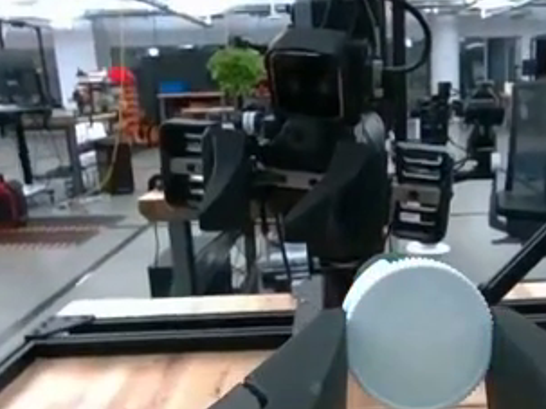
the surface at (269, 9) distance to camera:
480.7 centimeters.
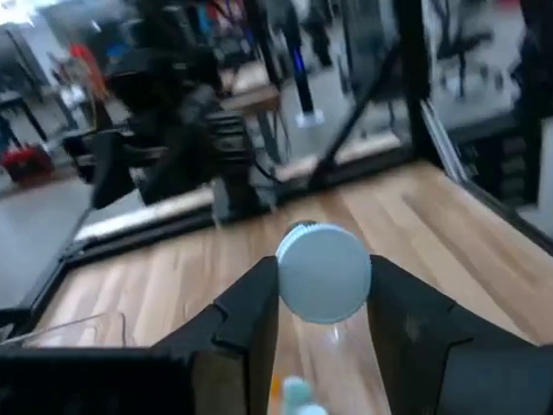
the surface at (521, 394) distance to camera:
4.3 centimeters.
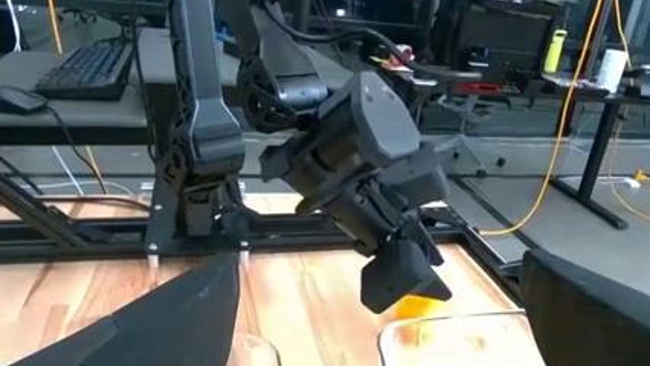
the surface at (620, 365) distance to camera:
7.2 centimeters.
